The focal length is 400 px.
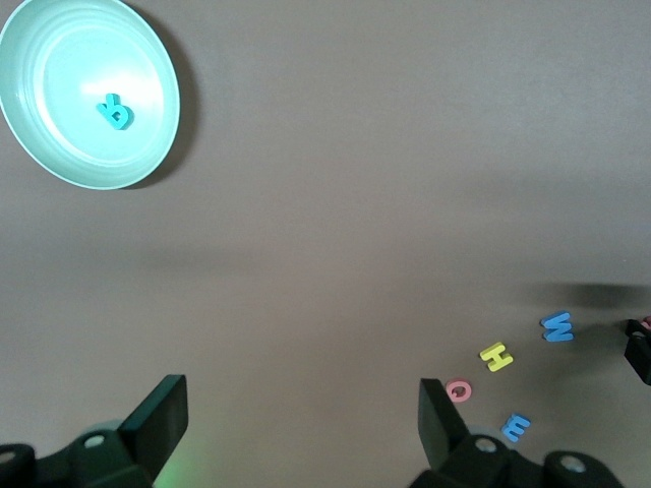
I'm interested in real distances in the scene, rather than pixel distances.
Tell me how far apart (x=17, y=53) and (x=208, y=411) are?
484mm

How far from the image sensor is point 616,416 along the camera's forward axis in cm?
52.3

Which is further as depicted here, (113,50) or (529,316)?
(529,316)

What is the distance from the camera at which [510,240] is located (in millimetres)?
460

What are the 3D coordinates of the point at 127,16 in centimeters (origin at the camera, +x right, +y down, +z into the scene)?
(-20.1, -23.2, 39.1)

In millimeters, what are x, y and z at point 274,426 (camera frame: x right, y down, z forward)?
(-77, 253, 557)

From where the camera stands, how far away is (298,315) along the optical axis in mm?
502

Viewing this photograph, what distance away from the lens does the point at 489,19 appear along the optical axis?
0.39m

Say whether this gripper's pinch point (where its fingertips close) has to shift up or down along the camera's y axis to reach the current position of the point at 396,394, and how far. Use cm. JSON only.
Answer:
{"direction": "down", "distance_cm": 13.6}

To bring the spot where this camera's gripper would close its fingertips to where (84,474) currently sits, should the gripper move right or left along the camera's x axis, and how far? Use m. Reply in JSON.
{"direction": "left", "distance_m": 0.046}

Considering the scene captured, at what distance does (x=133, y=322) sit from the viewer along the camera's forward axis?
51.8cm

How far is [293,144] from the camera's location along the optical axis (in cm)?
44.0

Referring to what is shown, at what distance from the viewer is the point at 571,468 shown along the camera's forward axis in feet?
0.31

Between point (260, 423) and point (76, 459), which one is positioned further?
point (260, 423)

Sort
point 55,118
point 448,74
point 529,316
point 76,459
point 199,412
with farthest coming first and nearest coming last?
point 199,412
point 529,316
point 55,118
point 448,74
point 76,459

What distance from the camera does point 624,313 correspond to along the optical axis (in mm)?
480

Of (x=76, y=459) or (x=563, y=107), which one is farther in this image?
(x=563, y=107)

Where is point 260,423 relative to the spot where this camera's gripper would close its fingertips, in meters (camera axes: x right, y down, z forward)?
(-0.086, 0.186, 0.392)

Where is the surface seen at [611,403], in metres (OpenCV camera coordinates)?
(0.375, 0.205, 0.518)

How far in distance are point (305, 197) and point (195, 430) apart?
0.38m

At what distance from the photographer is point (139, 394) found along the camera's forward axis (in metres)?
0.55

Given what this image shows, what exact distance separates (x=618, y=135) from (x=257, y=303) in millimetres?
452

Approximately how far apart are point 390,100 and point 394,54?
0.148 feet

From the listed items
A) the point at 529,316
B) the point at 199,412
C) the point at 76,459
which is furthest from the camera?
the point at 199,412

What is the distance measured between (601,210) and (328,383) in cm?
39.4

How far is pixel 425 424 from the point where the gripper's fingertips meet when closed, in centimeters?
5.0

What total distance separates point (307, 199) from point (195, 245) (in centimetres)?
15.0
